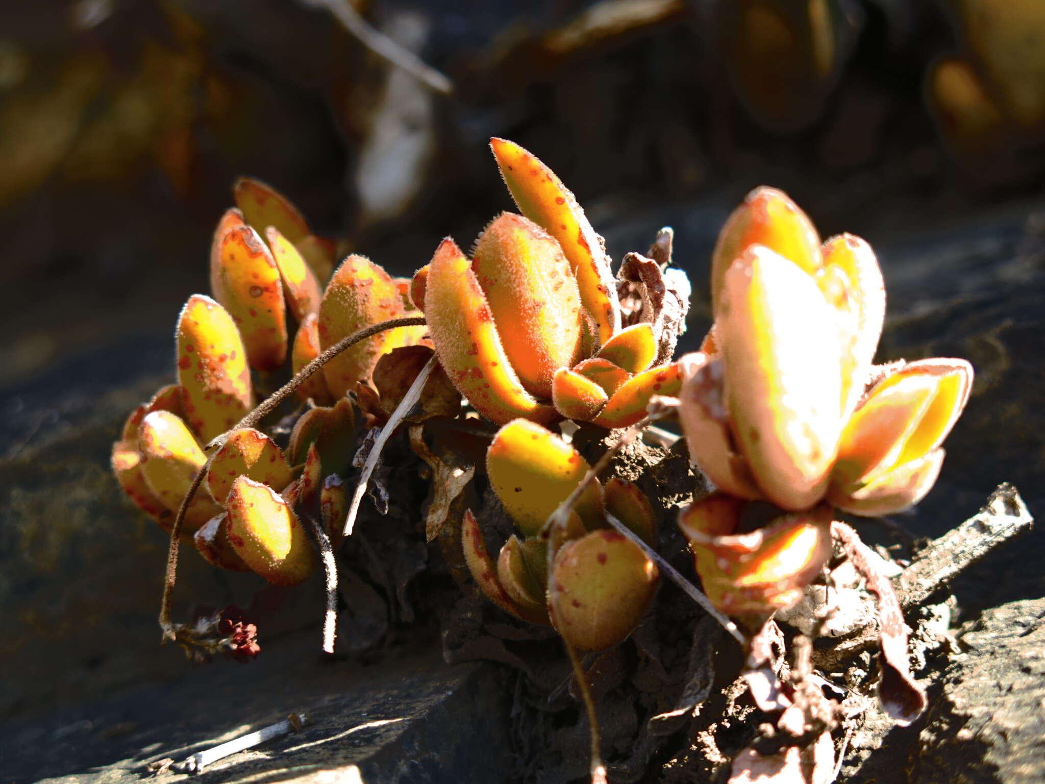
Input: I'd like the real length of the orange-tinged leaf at 780,375, please.
Output: 22 mm.
Input: How wide must the gripper open to fit around the orange-tinged leaf at 780,375?
Output: 10 mm.
Input: Let's figure out how wide the succulent rosette at 801,401 is.
Output: 25 mm.
Input: What's the as-the-crow-flies distance from the succulent rosette at 801,401 to the orange-tinged leaf at 780,375?
Output: 3 mm.
Input: How far is the yellow-green leaf at 563,228 away from the thin curved stem at 251,422?
Output: 40 mm.
